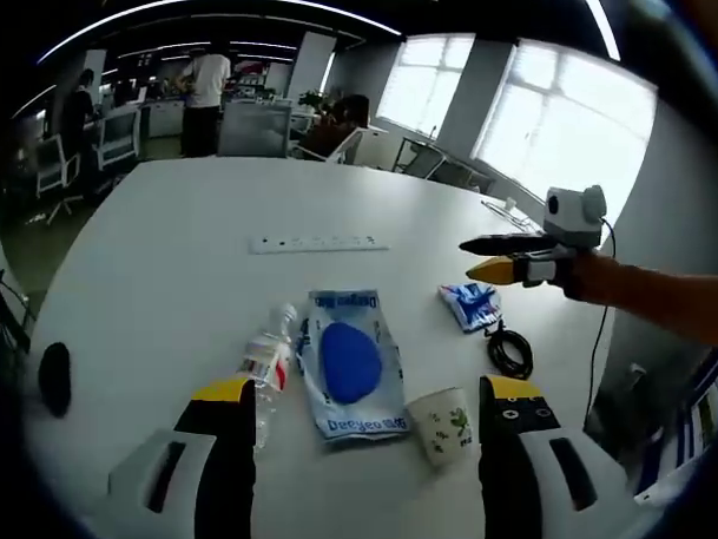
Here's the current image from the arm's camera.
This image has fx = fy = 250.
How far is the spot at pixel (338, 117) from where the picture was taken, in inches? 75 inches.
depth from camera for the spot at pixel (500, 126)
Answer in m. 2.11 metres.
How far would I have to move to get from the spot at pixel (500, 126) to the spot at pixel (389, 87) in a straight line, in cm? 253 centimetres.
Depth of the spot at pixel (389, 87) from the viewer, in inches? 144 inches.
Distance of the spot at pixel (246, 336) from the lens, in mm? 285 millimetres.
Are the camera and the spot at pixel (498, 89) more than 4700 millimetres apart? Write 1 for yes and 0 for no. 0
